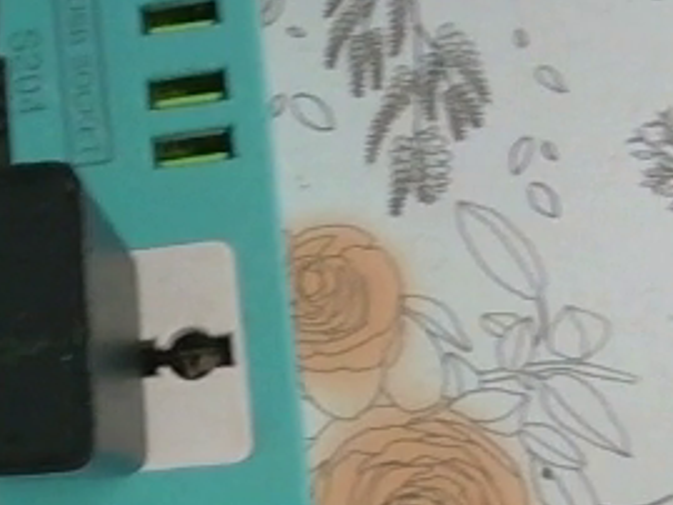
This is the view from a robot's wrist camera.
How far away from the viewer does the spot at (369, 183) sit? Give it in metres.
0.200 metres
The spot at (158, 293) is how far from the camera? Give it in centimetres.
16.4 centimetres
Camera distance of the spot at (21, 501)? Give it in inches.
6.2 inches
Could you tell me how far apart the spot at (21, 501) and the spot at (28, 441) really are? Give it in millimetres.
50 millimetres
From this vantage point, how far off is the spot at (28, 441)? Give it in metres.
0.112 metres
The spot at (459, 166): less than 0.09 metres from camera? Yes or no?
no
